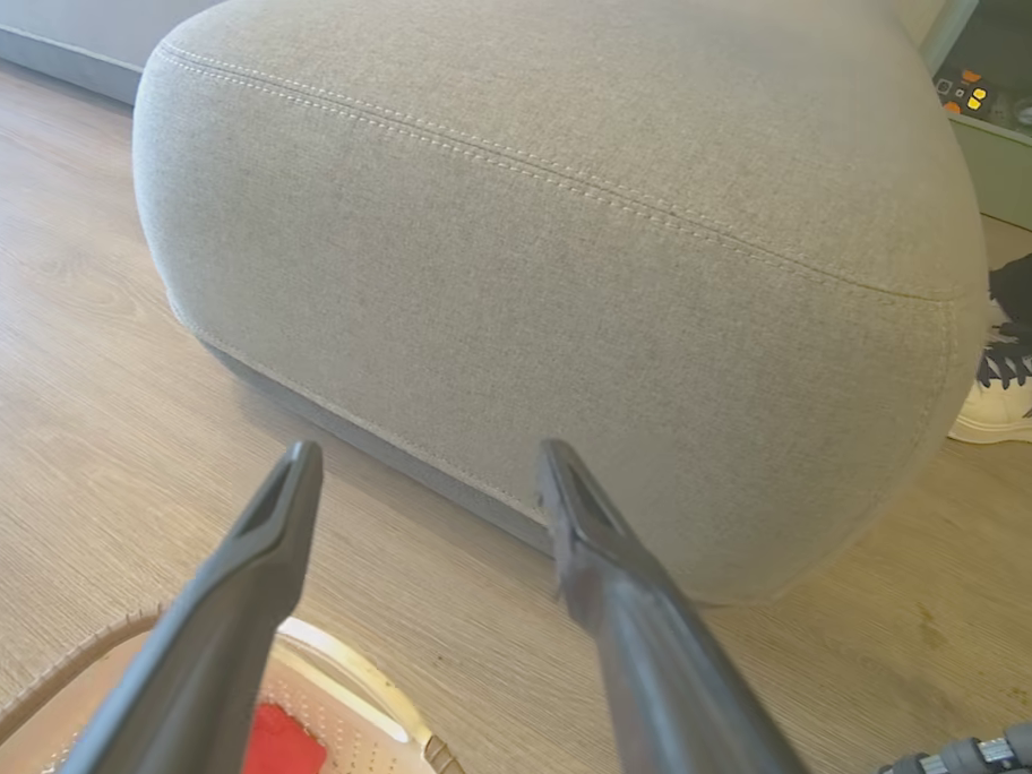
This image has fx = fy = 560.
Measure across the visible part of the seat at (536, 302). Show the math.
Real span ≈ 53.9 cm
Edges: (171, 302), (988, 302)
Span in the image = 988 − 171 = 817 px
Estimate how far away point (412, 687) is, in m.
0.411
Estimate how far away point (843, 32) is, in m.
0.425
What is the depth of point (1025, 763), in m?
0.261
